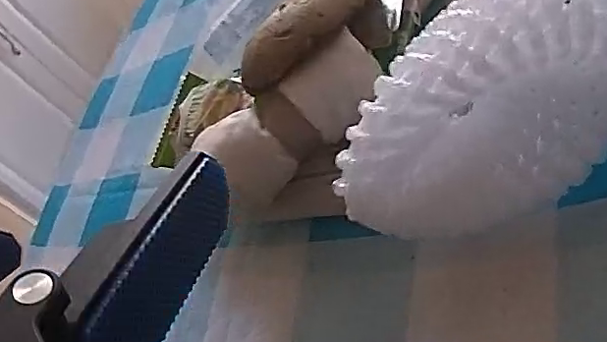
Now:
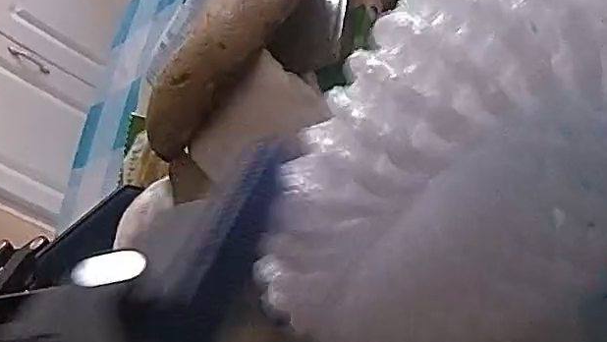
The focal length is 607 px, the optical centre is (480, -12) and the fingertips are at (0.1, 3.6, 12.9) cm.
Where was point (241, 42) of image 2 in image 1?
[334, 15]
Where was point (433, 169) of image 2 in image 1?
[471, 95]
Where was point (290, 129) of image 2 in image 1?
[359, 78]
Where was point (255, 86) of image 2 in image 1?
[339, 47]
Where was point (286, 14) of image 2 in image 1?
[361, 4]
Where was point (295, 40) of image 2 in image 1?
[360, 25]
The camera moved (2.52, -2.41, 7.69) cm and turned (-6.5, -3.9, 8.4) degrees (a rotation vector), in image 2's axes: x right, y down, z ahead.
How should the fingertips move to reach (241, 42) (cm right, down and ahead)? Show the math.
Match in image 1: (334, 15)
Lens distortion: significant, but it mostly cancels in the depth
Corrected for the turn = (334, 15) rotated by (6.5, 3.9, -8.4) degrees = (377, -36)
Disparity in x = 377 - 241 = 136 px
Pixels from centre = 377 - 480 = -103 px
Depth = (focal length * move right - pixels from centre * move ahead) / disparity = (607 * 2.52 - (-103) * 7.69) / 136 = (1529.64 - (-792.07)) / 136 = 2321.71 / 136 = 17.1 cm
Right of the camera: about -7.2 cm
Down from the camera: about 1.6 cm
From the fingertips = (right, down, depth) - fingertips = (-7.2, 1.6, 17.1) - (0.1, 3.6, 12.9) = (-7.3, -2.0, 4.2) cm
Between the fingers? no
